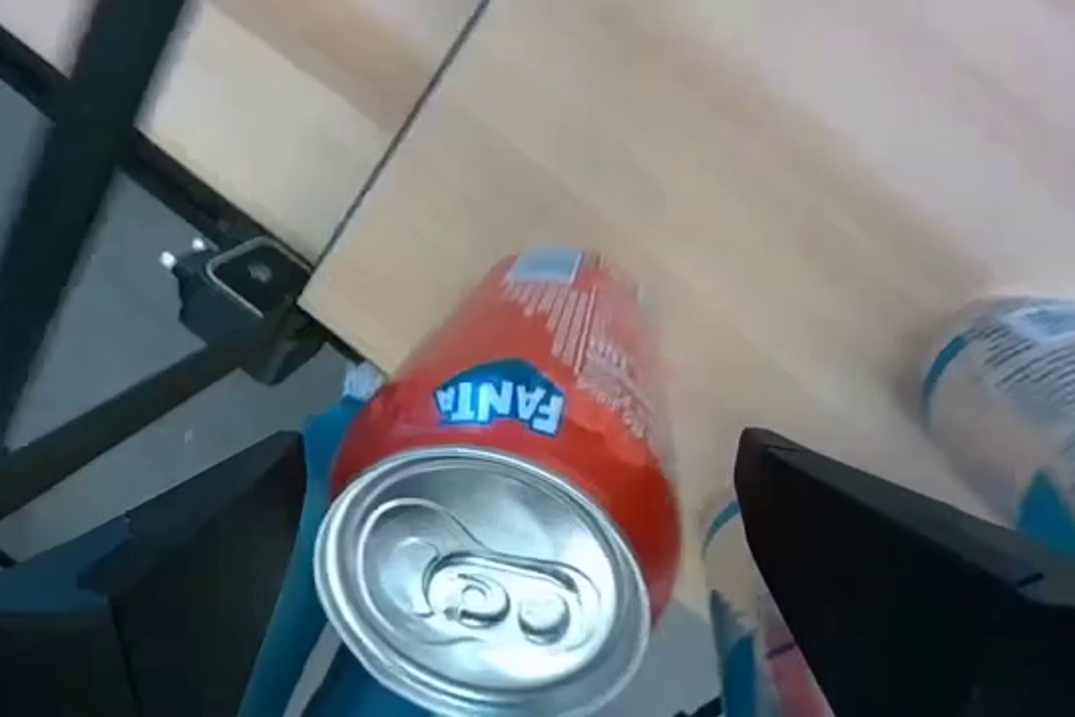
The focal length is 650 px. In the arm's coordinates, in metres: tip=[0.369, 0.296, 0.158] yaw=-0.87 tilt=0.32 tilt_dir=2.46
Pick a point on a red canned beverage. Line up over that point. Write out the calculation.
Red canned beverage: pixel (498, 550)
Where the gripper would land: (531, 470)
Error right in the image: about -0.004 m
Error up in the image: about -0.012 m
Image right, in the arm's axes = (cos(yaw), sin(yaw)) = (cos(-0.87), sin(-0.87)) = (0.645, -0.764)
Image up, in the arm's axes = (-sin(yaw), cos(yaw)) = (0.764, 0.645)
Move = error right * image right + error up * image up = -0.004 * (0.645, -0.764) + (-0.012) * (0.764, 0.645) = (-0.012, -0.005) m
Target = tip + move = (0.369, 0.296) + (-0.012, -0.005) = (0.357, 0.291) m
Distance to move = sqrt((-0.012)^2 + (-0.005)^2) = 0.013 m
Lined up before the move (within 0.02 m)? 0.013 < 0.02, so yes
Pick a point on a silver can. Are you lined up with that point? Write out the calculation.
Silver can: pixel (480, 584)
Where the gripper would land: (531, 470)
Error right in the image: about -0.006 m
Error up in the image: about -0.020 m
Image right, in the arm's axes = (cos(yaw), sin(yaw)) = (cos(-0.87), sin(-0.87)) = (0.645, -0.764)
Image up, in the arm's axes = (-sin(yaw), cos(yaw)) = (0.764, 0.645)
Move = error right * image right + error up * image up = -0.006 * (0.645, -0.764) + (-0.020) * (0.764, 0.645) = (-0.019, -0.008) m
Target = tip + move = (0.369, 0.296) + (-0.019, -0.008) = (0.350, 0.288) m
Distance to move = sqrt((-0.019)^2 + (-0.008)^2) = 0.021 m
Lined up (within 0.02 m)? 0.021 >= 0.02, so no
